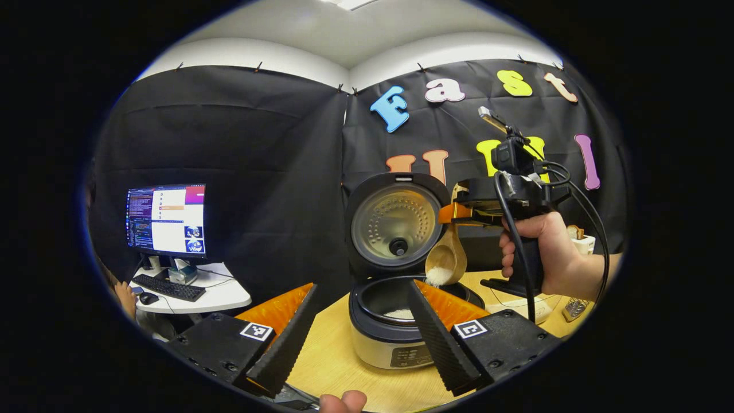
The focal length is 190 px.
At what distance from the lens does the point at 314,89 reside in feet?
2.904

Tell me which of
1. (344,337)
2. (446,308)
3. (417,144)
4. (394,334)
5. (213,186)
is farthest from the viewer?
(417,144)

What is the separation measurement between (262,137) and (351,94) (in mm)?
754

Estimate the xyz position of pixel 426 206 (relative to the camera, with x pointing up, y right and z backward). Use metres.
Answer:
(0.002, 0.119, -0.339)

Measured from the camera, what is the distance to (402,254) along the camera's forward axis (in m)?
0.363

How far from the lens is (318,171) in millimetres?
938

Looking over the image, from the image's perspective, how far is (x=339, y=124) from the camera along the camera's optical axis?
1.039m

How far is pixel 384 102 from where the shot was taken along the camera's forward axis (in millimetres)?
923

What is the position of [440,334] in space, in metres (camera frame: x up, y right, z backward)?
(-0.074, 0.038, -0.065)

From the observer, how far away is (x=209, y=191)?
56.7 centimetres

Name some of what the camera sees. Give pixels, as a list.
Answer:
- tabletop (332, 367)

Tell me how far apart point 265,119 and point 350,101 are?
2.051ft

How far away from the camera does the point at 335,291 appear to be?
37.80 inches

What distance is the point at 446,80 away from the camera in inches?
26.78

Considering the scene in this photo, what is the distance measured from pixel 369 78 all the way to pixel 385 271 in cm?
190.4

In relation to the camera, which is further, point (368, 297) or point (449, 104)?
point (449, 104)

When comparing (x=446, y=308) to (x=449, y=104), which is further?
(x=449, y=104)

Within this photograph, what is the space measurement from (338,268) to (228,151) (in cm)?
90.3
